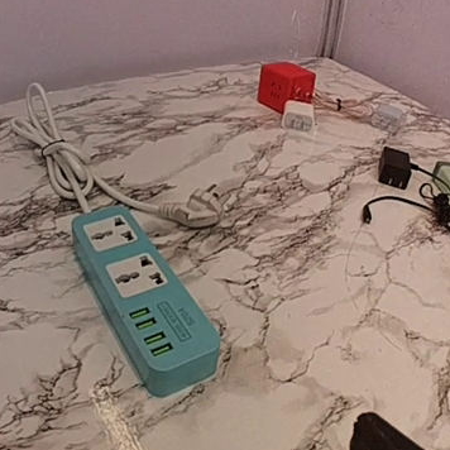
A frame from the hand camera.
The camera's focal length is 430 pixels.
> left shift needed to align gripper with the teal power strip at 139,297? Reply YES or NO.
YES
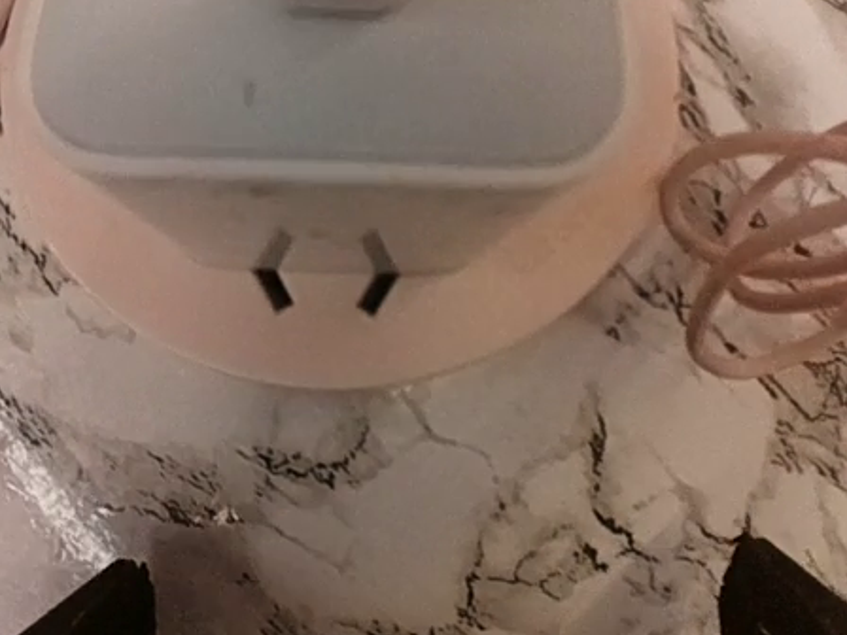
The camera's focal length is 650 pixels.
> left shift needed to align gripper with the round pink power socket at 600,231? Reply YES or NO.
NO
